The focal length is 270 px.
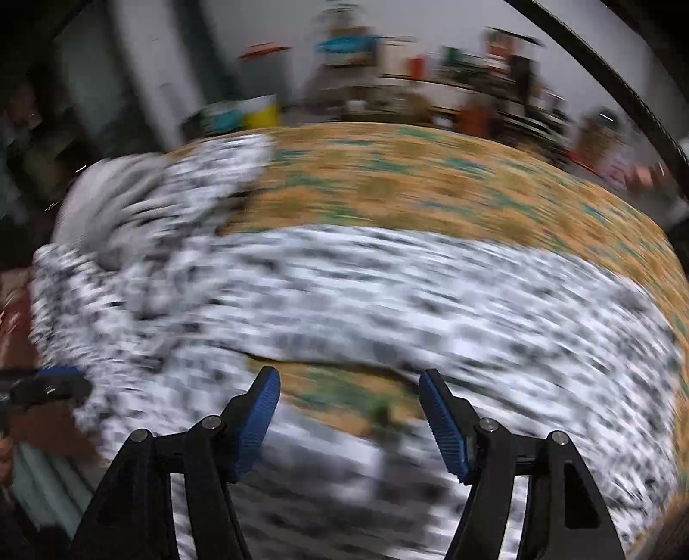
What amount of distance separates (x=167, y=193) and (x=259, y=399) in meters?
0.293

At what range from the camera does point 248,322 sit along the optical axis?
0.198 meters

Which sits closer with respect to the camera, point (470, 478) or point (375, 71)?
point (470, 478)

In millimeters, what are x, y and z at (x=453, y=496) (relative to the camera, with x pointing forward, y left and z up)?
(118, -65, -120)

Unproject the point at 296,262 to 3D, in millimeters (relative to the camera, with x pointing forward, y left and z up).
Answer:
(229, 43, 32)

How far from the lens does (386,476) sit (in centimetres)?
13.2

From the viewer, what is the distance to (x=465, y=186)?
0.898 feet

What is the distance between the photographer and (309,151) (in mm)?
326

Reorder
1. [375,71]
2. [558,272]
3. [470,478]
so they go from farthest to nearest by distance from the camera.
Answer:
[375,71]
[558,272]
[470,478]

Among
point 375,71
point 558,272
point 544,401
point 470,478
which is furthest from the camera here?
point 375,71

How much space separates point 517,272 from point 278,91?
9.806 feet

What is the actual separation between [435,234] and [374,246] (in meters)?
0.062

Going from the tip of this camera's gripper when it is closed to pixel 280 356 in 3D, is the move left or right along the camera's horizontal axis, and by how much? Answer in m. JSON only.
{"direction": "left", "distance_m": 0.047}

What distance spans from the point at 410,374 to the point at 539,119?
2.304 metres

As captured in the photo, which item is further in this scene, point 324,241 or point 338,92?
point 338,92

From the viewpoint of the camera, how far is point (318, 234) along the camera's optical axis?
246mm

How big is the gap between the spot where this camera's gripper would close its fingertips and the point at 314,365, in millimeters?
55

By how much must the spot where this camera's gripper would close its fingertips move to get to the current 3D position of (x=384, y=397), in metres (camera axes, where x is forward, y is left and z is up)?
(0.032, -0.024, -0.026)

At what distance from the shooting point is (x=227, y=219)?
10.81 inches

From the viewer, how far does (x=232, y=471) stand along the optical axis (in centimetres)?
5.6

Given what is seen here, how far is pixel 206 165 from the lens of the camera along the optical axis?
0.272m

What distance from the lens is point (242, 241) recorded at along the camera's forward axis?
252 mm

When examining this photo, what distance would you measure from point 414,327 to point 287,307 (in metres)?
0.096

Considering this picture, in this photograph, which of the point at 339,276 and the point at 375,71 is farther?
the point at 375,71

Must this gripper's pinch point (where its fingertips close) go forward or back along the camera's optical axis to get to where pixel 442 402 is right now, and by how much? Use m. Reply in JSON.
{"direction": "back", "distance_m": 0.043}

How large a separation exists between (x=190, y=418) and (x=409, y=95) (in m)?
2.324

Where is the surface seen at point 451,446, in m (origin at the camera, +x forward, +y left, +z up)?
(0.070, -0.034, -0.047)
